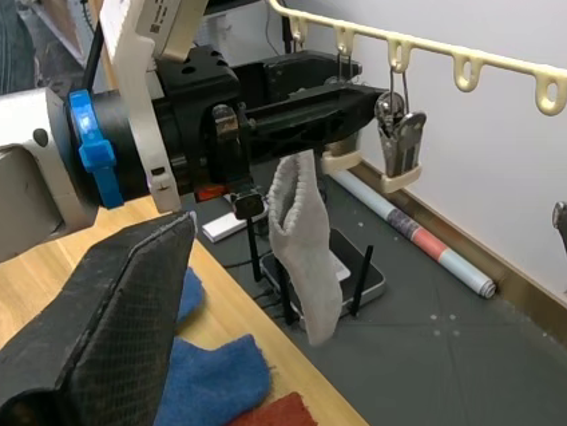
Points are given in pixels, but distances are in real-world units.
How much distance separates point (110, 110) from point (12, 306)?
297 mm

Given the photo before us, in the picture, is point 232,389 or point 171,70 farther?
point 232,389

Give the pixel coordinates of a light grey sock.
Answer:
(304, 253)

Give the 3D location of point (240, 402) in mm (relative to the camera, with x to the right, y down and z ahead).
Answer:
(-27, 121, 348)

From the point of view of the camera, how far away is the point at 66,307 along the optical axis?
71mm

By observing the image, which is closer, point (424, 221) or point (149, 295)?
point (149, 295)

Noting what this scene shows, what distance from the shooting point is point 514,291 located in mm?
1154

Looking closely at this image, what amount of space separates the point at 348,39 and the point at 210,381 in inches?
9.55

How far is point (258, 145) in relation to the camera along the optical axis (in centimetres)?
22.7

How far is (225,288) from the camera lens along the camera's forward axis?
1.432ft

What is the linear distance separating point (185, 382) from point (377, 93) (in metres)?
0.24

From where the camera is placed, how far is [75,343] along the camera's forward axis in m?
0.07

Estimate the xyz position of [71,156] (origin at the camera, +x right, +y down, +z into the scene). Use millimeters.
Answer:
(-84, -23, 214)

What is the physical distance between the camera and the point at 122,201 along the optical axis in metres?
0.23

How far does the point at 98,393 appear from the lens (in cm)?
6.8

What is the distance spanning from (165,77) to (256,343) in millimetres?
236

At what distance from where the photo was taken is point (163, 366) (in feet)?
0.30
